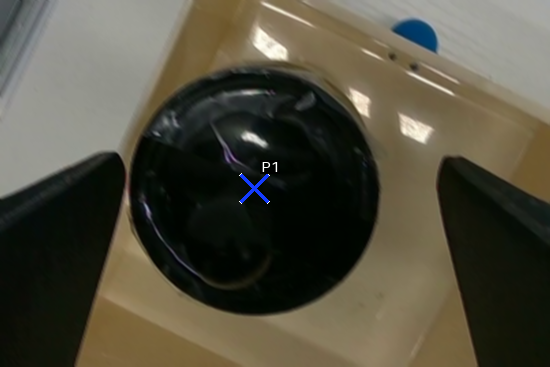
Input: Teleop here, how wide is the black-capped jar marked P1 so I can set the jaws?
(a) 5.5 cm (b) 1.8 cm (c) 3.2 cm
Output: (a) 5.5 cm
